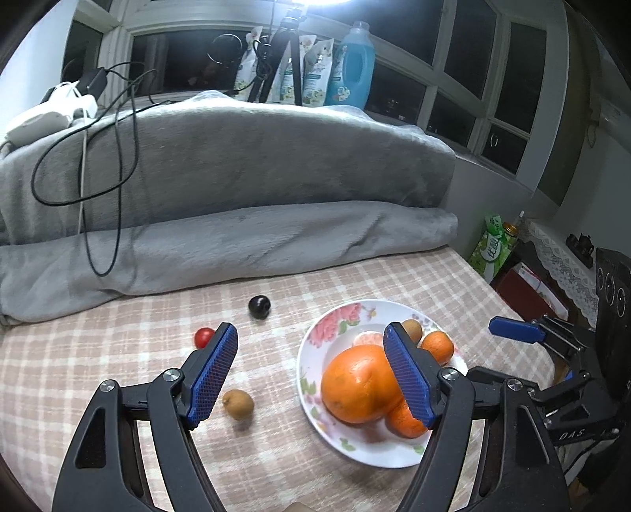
is the checked cloth located at (118, 343) closer than 10 centimetres to the camera
Return a boolean. Answer: false
Of the spot at pixel (503, 168) and the loose brown fruit located at (238, 404), which is a longer way from the camera? Answer in a sentence. Answer: The spot at pixel (503, 168) is farther.
Estimate the distance from the camera to the spot at pixel (266, 320). Roughly is fine. Tell me briefly. Answer: Depth: 26 centimetres.
Estimate the camera's range to the spot at pixel (363, 169). Roughly is fine. Answer in a sentence. Answer: It's roughly 33 centimetres from the lens.
Checking: how far is the spot at pixel (205, 351) from my camera right now? Roughly is fine. Tell me briefly. Answer: Somewhere near 9 centimetres.
Which is further into the scene, the spot at pixel (224, 328) or the spot at pixel (280, 146)? Answer in a sentence. Answer: That's the spot at pixel (280, 146).
dist the checked cloth located at (118, 343) to the loose brown fruit located at (238, 404)? Roughly is fine. Answer in a sentence. Answer: I get 15 centimetres.
How far off is the spot at pixel (317, 263) from whoever took this picture? Roughly is fine. Tell me briefly. Answer: Approximately 33 centimetres.
